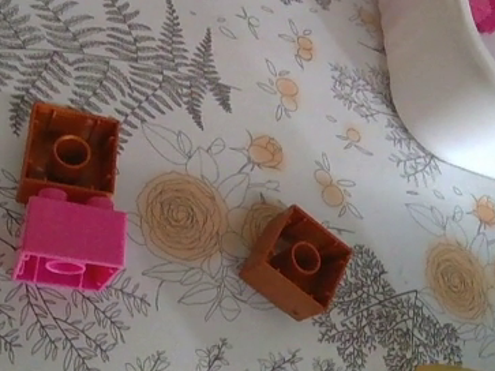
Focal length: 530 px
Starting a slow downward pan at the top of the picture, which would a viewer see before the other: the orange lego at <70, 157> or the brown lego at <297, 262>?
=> the orange lego
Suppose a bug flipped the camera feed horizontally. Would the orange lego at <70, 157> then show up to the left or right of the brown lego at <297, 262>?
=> right
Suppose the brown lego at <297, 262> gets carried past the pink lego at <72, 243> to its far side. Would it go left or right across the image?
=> left
